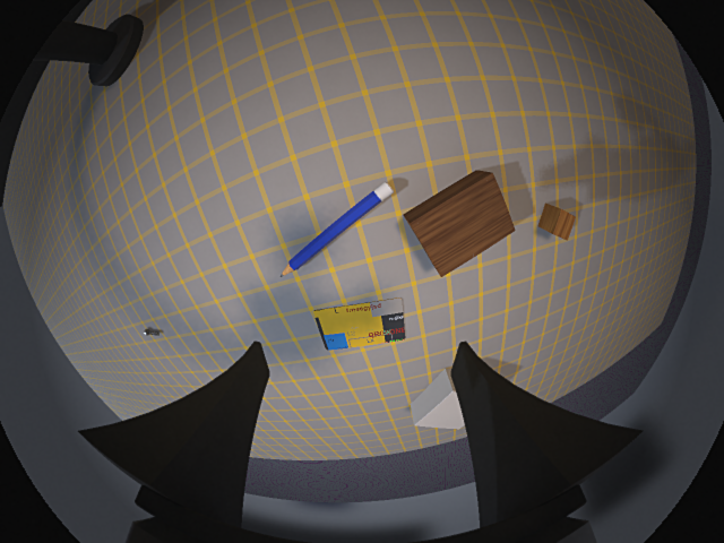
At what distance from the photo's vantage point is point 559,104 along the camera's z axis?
0.14m

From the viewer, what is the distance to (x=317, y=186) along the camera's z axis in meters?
0.18

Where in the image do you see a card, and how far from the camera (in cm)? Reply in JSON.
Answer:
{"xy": [361, 324], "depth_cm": 23.7}

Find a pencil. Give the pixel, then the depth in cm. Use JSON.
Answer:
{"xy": [338, 226], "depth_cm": 18.4}

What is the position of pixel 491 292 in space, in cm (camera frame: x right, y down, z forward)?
(13.3, 2.1, 22.5)

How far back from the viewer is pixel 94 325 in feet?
0.84

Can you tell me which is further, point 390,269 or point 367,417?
point 367,417

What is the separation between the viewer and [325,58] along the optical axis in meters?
0.13

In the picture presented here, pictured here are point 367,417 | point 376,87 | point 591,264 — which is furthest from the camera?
point 367,417

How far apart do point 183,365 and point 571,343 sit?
1.970 feet

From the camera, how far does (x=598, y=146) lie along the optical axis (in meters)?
0.15

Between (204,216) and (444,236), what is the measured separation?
20.6 centimetres

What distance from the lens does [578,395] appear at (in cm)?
155.5

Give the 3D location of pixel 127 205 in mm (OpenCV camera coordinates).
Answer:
(-259, -73, 173)

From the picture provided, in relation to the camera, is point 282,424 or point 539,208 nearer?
point 539,208

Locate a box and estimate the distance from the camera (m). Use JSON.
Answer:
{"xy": [438, 404], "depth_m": 0.250}

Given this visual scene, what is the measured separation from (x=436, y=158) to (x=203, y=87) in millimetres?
208

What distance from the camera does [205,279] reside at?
0.702 ft

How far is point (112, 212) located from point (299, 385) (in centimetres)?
32.4

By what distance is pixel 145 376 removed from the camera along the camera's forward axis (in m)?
0.30

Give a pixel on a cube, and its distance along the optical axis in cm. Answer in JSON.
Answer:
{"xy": [557, 221], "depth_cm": 16.6}

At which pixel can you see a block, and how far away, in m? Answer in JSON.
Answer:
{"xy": [460, 221], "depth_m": 0.165}
